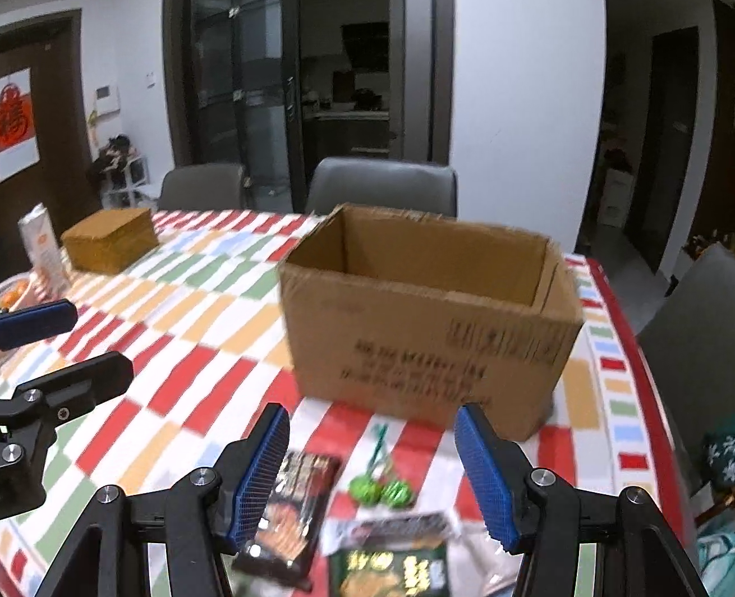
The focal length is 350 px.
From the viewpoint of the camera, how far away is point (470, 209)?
138.0 cm

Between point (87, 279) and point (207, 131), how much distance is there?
147.5cm

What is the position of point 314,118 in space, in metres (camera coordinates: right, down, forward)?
(-0.548, -1.868, 3.210)

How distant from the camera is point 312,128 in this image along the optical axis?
3.354 metres

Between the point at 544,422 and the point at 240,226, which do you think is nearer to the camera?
the point at 544,422

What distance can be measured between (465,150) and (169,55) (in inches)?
66.18

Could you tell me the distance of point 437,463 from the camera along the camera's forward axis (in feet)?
0.899

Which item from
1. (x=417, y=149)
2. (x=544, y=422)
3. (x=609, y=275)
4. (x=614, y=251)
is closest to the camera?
(x=544, y=422)

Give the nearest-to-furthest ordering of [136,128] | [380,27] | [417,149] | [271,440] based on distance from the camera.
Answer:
[271,440] < [417,149] < [136,128] < [380,27]

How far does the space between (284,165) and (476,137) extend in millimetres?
981

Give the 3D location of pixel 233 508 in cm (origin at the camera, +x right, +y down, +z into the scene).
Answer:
(-3.2, 4.9, 6.7)

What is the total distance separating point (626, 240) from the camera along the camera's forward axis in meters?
2.558

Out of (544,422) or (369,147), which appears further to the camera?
(369,147)

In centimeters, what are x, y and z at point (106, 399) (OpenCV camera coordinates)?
(-10.2, 3.8, 10.3)

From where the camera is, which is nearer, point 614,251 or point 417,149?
point 417,149

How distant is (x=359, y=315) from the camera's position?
0.253 metres

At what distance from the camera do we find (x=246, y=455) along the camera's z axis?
0.282ft

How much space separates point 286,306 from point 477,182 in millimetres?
1251

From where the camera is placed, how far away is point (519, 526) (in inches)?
2.41

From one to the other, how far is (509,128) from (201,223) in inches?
44.24

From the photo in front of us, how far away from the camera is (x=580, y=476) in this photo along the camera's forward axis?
0.802ft

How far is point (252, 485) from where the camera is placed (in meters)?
0.079

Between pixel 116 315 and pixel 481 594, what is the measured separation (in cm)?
60.8
